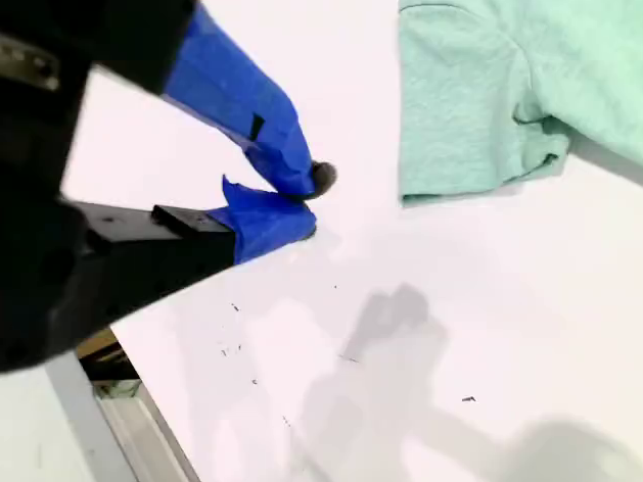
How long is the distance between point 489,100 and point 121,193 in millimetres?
263

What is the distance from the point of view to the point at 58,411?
0.294 meters

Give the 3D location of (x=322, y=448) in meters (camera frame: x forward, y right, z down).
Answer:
(0.171, 0.000, 0.089)

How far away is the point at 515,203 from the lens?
0.139m

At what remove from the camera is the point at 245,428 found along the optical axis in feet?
0.661

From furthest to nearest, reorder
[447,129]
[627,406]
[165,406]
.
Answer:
[165,406] > [447,129] > [627,406]

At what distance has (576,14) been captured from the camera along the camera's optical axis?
130mm

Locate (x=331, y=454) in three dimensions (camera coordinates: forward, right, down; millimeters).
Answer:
(167, 4, 90)

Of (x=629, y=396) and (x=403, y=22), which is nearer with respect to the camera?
(x=629, y=396)

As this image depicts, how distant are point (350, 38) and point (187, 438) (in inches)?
9.17

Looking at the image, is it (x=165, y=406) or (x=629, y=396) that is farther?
(x=165, y=406)

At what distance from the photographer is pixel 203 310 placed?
23.5cm

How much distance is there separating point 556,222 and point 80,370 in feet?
1.171

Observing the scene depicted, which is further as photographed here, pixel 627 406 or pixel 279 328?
pixel 279 328

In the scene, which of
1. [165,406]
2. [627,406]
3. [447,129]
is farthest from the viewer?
[165,406]

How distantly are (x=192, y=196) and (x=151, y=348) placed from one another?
0.102m

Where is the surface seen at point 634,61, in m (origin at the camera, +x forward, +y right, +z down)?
(0.121, 0.095, -0.054)

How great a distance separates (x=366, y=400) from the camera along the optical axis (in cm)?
16.2

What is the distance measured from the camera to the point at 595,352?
117 mm

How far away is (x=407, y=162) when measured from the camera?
16.6 centimetres

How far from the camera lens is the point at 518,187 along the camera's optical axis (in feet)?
0.457

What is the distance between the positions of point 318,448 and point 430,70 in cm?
16.6
